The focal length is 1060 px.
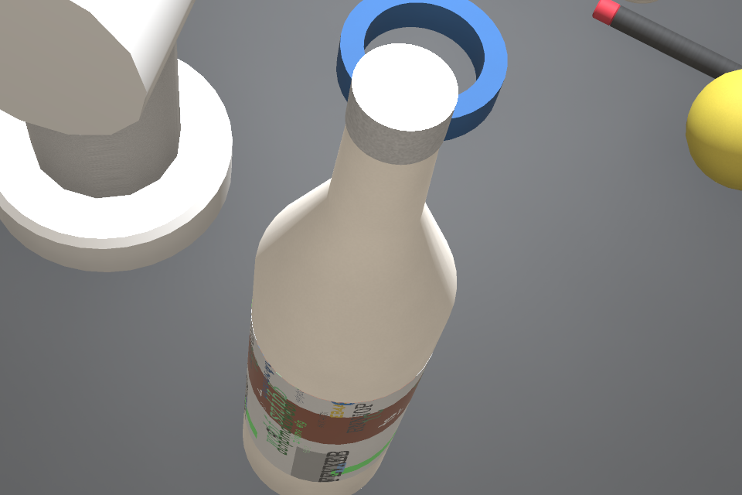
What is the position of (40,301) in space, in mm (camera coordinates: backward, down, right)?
(-572, 29, -178)

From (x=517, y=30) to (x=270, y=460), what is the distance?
35.0cm

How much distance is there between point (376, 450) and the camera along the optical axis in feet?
1.60

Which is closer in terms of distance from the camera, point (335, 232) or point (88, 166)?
point (335, 232)

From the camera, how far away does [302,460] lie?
479 millimetres

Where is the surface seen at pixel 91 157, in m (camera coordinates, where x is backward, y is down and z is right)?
(-0.532, -0.045, -0.140)

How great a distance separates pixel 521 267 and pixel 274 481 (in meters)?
0.20

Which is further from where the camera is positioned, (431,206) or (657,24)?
(657,24)

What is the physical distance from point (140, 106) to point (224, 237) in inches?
6.56

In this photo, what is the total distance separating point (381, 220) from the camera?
1.081 ft

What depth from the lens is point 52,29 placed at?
41.7 centimetres

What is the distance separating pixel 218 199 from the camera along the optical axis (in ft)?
1.94

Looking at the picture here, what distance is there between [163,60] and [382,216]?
172 millimetres

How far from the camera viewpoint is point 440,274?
1.231 ft

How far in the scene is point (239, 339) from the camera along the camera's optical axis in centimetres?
57.6

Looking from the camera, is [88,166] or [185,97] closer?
[88,166]

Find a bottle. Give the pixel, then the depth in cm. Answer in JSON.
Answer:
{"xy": [352, 287], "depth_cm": 35.4}

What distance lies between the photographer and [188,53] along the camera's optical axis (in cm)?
66.2
